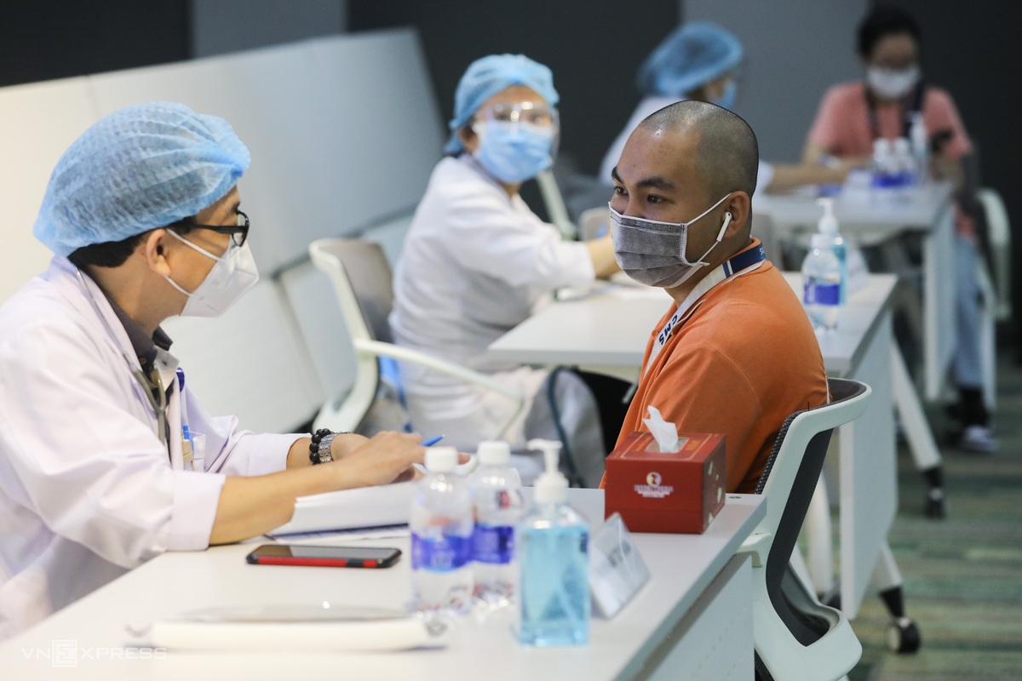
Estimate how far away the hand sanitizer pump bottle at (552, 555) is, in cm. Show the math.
Endpoints: (551, 441), (553, 645)
Real size ≈ 21.1 cm
Apparent size = √((553 - 551)² + (645 - 441)²) = 204 px
Focal length ≈ 2410 px
Depth = focal length × real size / apparent size = 2410 × 21.1 / 204 = 249.3 cm
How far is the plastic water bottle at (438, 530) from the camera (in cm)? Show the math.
Endpoints: (441, 446), (441, 613)
Real size ≈ 18.6 cm
Apparent size = 613 - 446 = 167 px
Depth = focal length × real size / apparent size = 2410 × 18.6 / 167 = 268.4 cm
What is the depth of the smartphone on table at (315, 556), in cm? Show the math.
Endpoints: (248, 553), (399, 558)
Real size ≈ 19.0 cm
Apparent size = √((399 - 248)² + (558 - 553)²) = 151 px
Depth = focal length × real size / apparent size = 2410 × 19.0 / 151 = 303.2 cm
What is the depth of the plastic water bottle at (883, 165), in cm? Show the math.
Endpoints: (884, 137), (883, 187)
Real size ≈ 20.9 cm
Apparent size = √((884 - 883)² + (187 - 137)²) = 50 px
Depth = focal length × real size / apparent size = 2410 × 20.9 / 50 = 1007.4 cm
